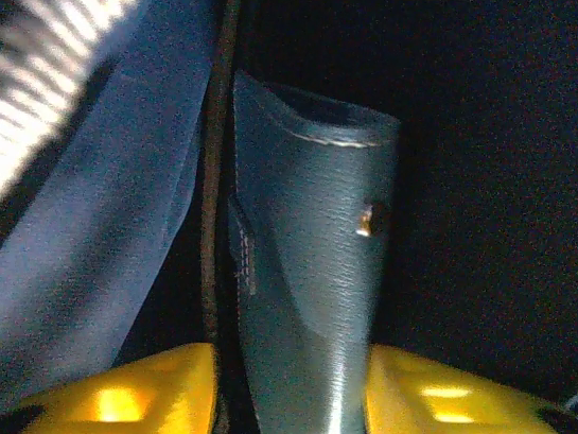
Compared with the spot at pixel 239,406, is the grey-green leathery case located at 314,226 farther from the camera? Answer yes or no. no
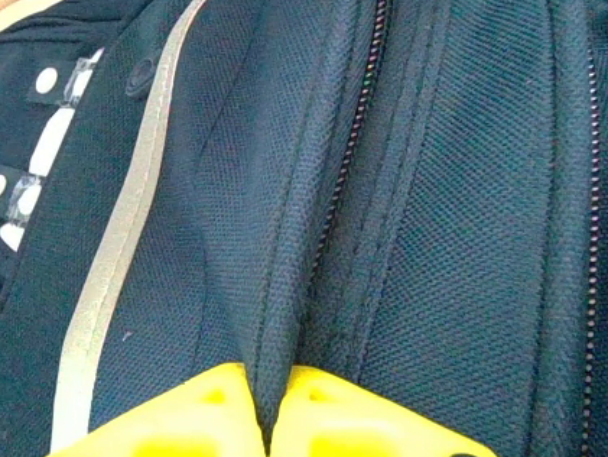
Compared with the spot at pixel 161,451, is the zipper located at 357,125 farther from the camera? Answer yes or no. yes
